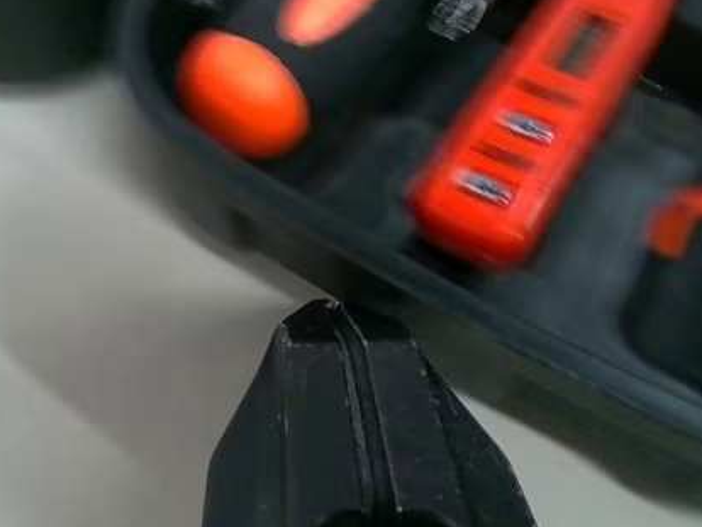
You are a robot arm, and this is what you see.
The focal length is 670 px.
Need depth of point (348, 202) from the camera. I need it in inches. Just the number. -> 4.0
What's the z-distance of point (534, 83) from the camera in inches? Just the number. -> 4.2
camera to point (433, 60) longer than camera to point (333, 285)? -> yes
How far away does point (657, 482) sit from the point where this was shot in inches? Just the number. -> 3.9
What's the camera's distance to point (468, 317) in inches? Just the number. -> 3.0
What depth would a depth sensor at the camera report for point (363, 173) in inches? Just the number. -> 4.2
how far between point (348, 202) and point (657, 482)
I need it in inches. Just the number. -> 2.4
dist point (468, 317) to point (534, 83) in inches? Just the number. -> 1.8
